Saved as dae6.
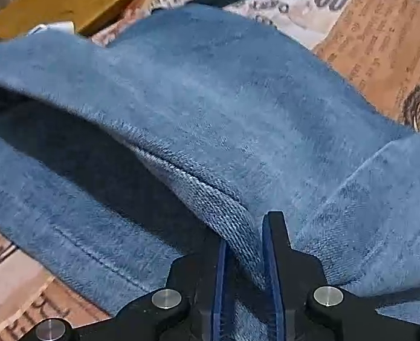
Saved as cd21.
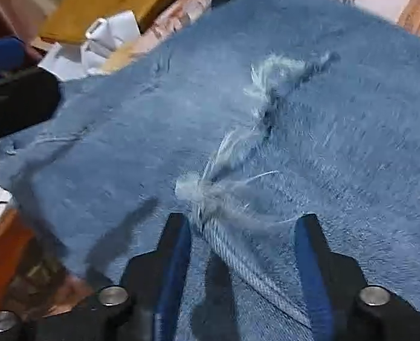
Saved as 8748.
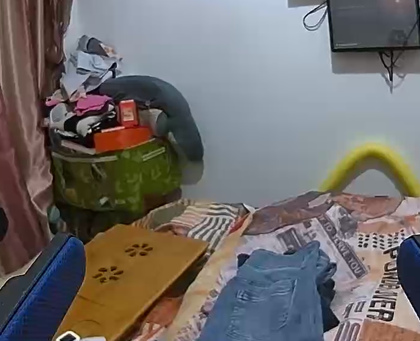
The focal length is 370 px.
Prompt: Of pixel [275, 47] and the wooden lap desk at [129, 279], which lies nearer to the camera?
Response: the wooden lap desk at [129, 279]

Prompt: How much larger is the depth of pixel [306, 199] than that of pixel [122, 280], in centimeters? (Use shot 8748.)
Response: 13.7 centimetres

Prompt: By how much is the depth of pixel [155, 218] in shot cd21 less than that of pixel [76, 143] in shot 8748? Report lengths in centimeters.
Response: 156.7 centimetres

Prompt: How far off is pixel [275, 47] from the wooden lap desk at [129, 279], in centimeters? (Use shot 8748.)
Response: 123.6 centimetres

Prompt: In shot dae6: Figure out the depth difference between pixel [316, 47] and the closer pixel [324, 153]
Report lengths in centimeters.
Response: 10.3 centimetres

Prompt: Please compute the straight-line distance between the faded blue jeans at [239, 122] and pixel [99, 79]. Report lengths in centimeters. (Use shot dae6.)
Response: 7.8 centimetres

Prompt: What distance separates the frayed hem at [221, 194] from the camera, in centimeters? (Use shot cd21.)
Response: 16.1 centimetres

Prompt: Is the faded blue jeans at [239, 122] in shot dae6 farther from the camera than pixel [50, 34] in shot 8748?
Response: nope

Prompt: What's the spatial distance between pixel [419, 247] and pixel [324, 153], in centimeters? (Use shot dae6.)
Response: 7.5 centimetres

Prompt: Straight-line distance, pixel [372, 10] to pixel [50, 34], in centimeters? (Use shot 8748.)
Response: 172.2 centimetres

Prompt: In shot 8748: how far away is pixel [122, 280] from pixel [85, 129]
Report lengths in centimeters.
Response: 101.4 centimetres

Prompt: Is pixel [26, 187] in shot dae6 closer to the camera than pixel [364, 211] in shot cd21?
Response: nope

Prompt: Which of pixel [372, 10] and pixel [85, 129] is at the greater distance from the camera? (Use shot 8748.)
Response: pixel [85, 129]

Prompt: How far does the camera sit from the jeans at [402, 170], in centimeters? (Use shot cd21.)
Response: 14.6 centimetres

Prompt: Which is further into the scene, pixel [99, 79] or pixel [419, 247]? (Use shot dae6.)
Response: pixel [99, 79]

